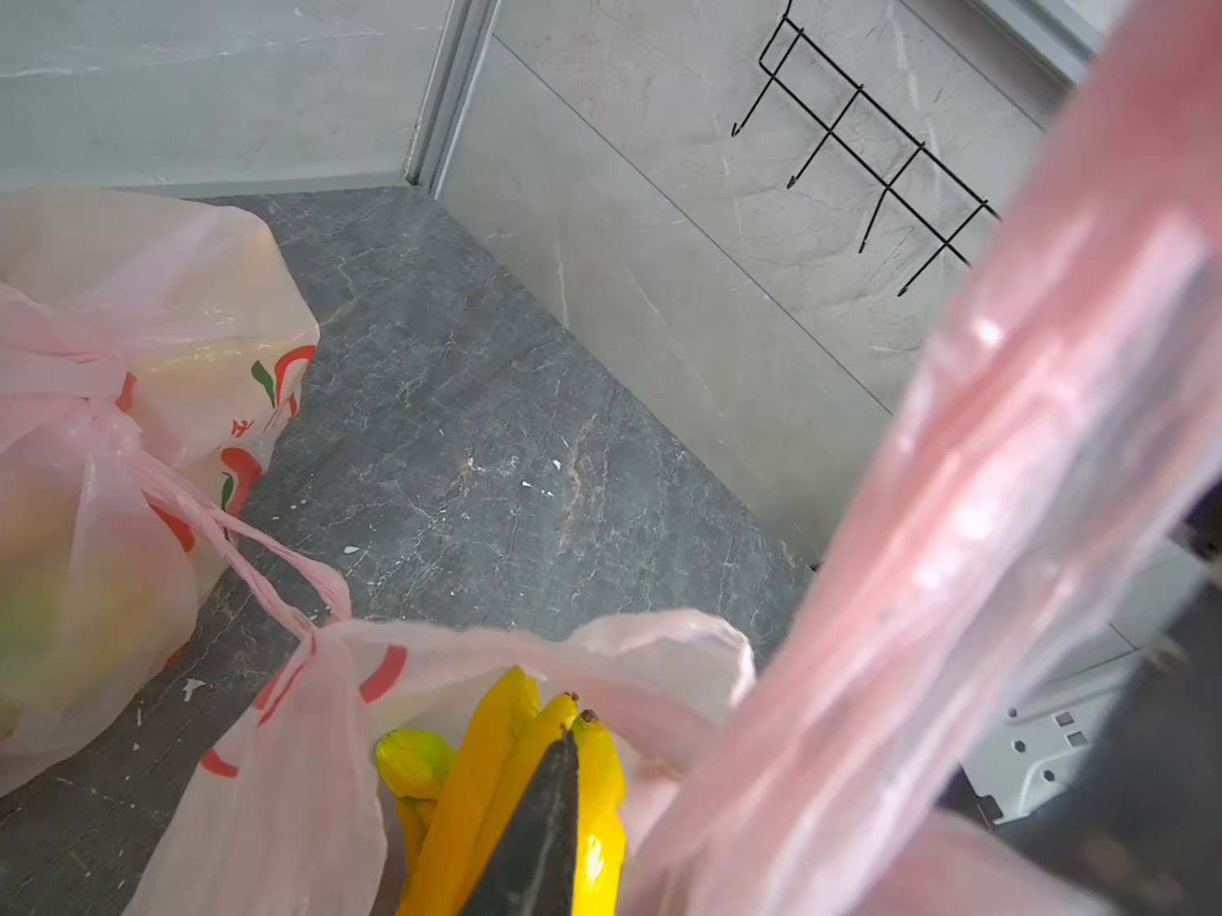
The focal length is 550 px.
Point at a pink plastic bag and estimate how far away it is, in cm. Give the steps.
Position in the image: (88, 336)
Endpoints: (84, 191), (84, 744)
Span in pixels = 744 − 191 = 553 px
Real span ≈ 22.4 cm
Distance = focal length × real span ÷ span in pixels = 550 × 22.4 ÷ 553 = 22.3 cm
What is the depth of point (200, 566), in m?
0.254
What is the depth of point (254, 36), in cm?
46.9
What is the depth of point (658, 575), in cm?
52.5
